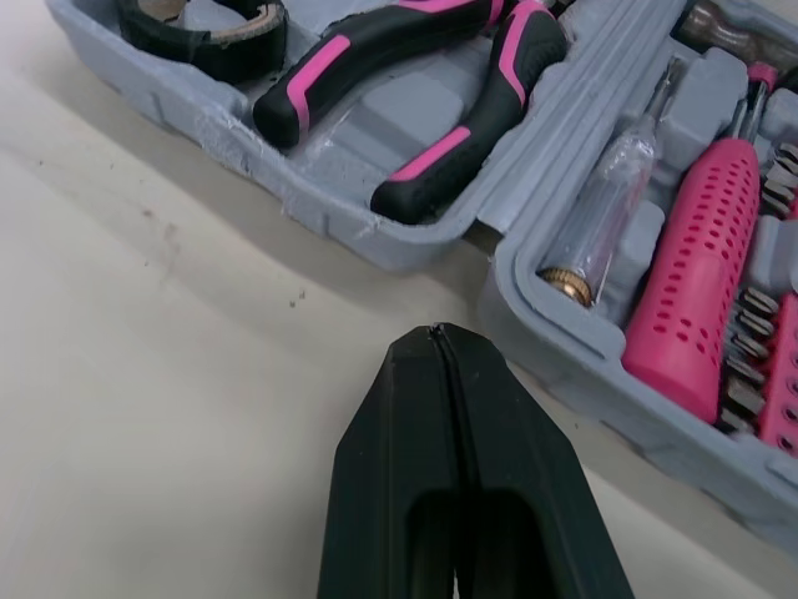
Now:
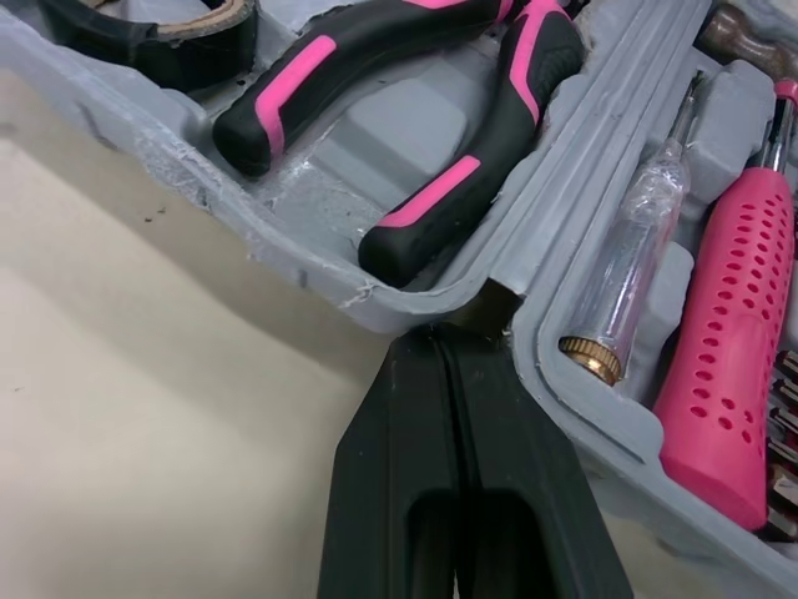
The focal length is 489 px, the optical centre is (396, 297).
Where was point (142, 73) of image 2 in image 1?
[200, 68]
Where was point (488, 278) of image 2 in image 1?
[475, 219]
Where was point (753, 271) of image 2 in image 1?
[715, 220]
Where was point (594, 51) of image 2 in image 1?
[576, 43]
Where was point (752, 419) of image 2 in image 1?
[707, 336]
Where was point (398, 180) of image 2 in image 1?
[404, 153]
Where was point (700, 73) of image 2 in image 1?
[677, 60]
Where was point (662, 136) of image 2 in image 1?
[637, 112]
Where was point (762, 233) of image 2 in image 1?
[725, 190]
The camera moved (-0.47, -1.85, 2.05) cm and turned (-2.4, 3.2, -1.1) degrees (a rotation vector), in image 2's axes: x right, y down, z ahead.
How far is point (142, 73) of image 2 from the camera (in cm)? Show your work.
In image 1: (200, 68)
Lens distortion: small
With the camera's turn undone = (200, 68) rotated by (2.4, -3.2, 1.1) degrees = (168, 32)
Disparity in y = 32 - 73 = -41 px
Pixels from centre = 32 - 297 = -265 px
Depth = (focal length · move down - pixels from centre · move ahead) / disparity = (489 · (-1.85) - (-265) · 2.05) / (-41) = (-904.65 - (-543.25)) / (-41) = -361.4 / (-41) = 8.8 cm
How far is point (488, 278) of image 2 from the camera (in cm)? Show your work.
In image 1: (475, 219)
Lens distortion: small
With the camera's turn undone = (475, 219) rotated by (2.4, -3.2, 1.1) degrees = (449, 200)
Disparity in y = 200 - 278 = -78 px
Pixels from centre = 200 - 297 = -97 px
Depth = (focal length · move down - pixels from centre · move ahead) / disparity = (489 · (-1.85) - (-97) · 2.05) / (-78) = (-904.65 - (-198.85)) / (-78) = -705.8 / (-78) = 9.0 cm
